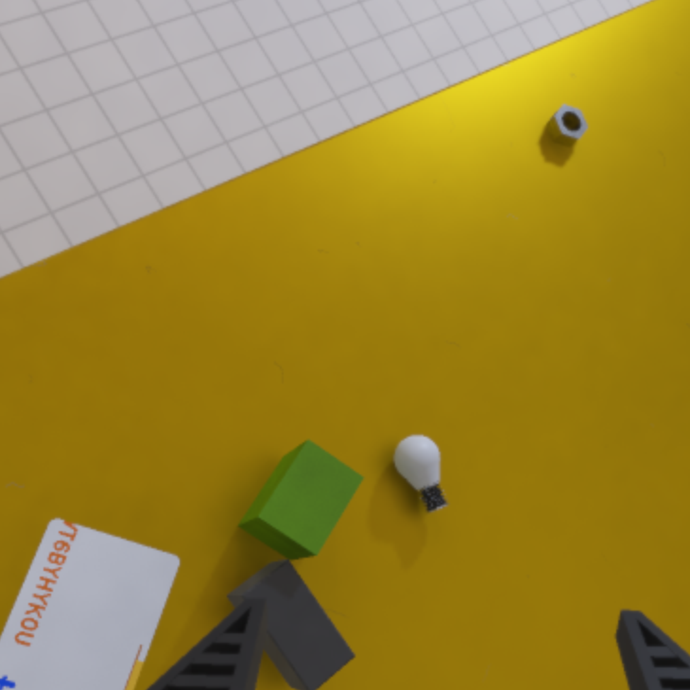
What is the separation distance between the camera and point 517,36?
129.9 cm

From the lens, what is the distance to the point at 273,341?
1.287 ft

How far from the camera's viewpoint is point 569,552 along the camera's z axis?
16.02 inches

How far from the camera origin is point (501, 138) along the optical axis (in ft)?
1.53

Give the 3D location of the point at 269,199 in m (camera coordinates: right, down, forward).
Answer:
(-0.036, -0.070, 0.412)

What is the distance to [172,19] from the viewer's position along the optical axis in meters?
1.12

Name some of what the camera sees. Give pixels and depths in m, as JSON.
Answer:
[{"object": "block", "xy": [301, 501], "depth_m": 0.329}, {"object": "card", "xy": [70, 643], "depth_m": 0.332}, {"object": "bulb", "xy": [422, 469], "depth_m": 0.376}, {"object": "nut", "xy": [573, 123], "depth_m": 0.479}]

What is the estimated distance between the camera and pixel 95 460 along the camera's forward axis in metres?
0.35

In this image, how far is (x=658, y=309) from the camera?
466 millimetres

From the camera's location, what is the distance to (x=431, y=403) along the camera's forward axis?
0.41 meters

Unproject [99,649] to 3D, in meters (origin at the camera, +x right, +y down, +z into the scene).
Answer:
(-0.097, 0.121, 0.334)
